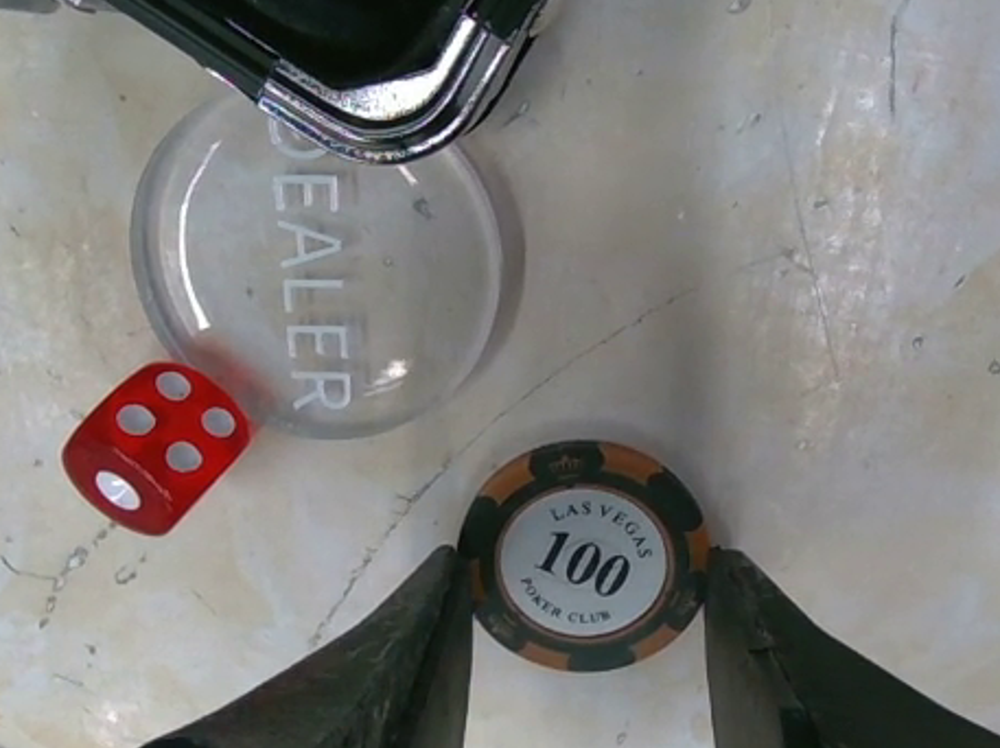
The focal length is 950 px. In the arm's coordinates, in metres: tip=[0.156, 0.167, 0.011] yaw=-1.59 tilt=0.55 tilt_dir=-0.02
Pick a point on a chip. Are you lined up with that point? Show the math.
Chip: pixel (587, 526)
Spot straight below the gripper: (599, 565)
Offset right in the image ≈ -0.001 m
Offset up in the image ≈ 0.007 m
Image right, in the arm's axes = (cos(yaw), sin(yaw)) = (cos(-1.59), sin(-1.59)) = (-0.019, -1.000)
Image up, in the arm's axes = (-sin(yaw), cos(yaw)) = (1.000, -0.019)
Move = offset right × image right + offset up × image up = -0.001 × (-0.019, -1.000) + 0.007 × (1.000, -0.019) = (0.007, 0.001) m
Goal = tip + move = (0.156, 0.167) + (0.007, 0.001) = (0.163, 0.168) m
Length of the move = √(0.007² + 0.001²) = 0.007 m
Lined up (within 0.02 m)? 0.007 < 0.02, so yes
